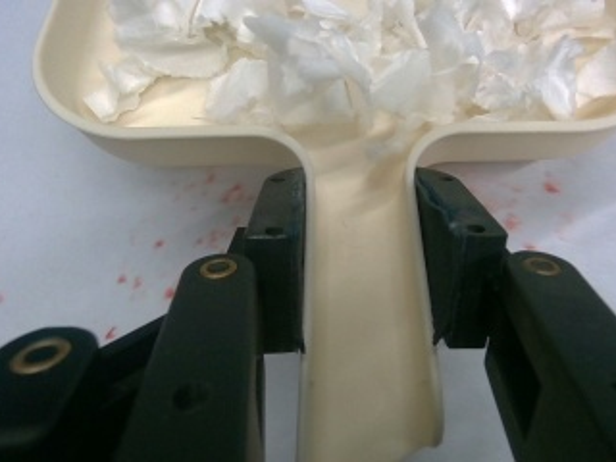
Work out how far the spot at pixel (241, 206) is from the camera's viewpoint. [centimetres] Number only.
14.1
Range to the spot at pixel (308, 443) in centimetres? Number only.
8.6
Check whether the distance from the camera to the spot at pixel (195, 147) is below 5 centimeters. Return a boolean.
False
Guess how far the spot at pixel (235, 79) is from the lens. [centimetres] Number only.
11.0
